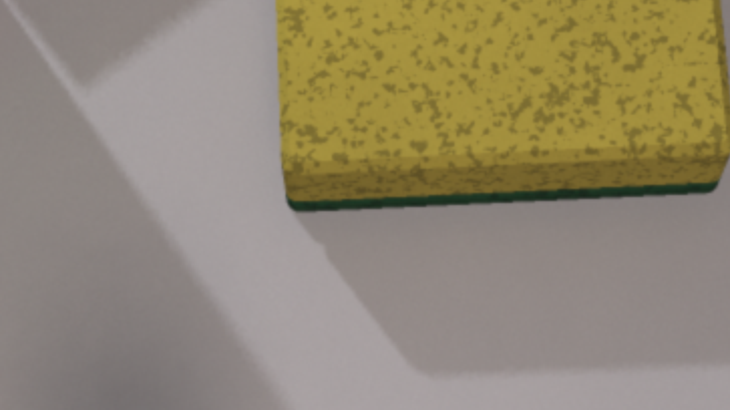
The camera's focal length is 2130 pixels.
How far does the camera sit from the sponge at pixel (501, 53)? Answer: About 17.4 inches
For this image, determine the depth of the point at (23, 404). Answer: About 17.6 inches
how far is it the sponge at pixel (501, 53) to the point at (23, 404) Answer: About 4.9 inches
What is the depth value of the point at (620, 187)? Answer: About 17.9 inches
How far away from the viewer does the point at (541, 15) sit? Answer: About 17.6 inches
Judging from the image, how far is the point at (453, 214) from the point at (433, 5)? Answer: About 1.8 inches
